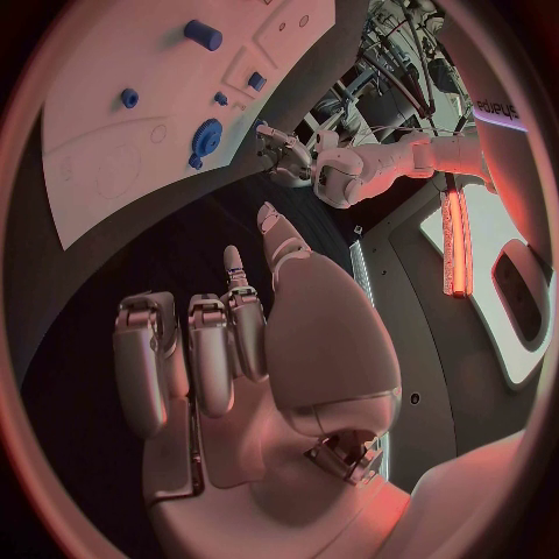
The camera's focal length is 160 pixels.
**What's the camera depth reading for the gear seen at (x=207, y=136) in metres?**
Maybe 0.203m.

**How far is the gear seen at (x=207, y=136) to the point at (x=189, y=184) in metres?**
roughly 0.129m

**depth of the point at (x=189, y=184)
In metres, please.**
It's roughly 0.300m from the lens.

